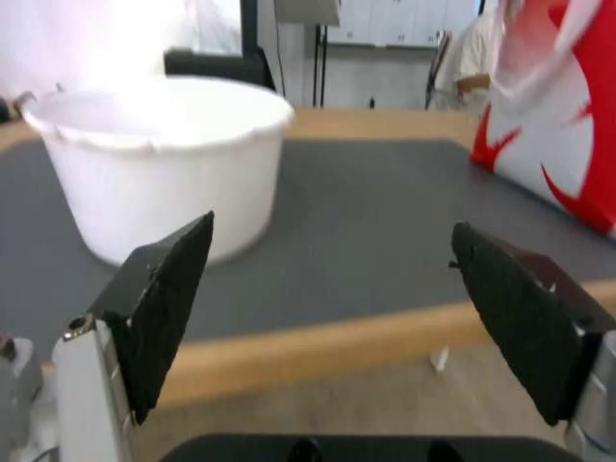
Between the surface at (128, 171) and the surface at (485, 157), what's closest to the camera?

the surface at (128, 171)

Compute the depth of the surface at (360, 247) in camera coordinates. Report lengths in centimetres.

approx. 33.7 cm

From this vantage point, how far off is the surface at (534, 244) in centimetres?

approx. 36.2 cm

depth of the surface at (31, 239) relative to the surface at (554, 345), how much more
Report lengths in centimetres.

approx. 20.9 cm

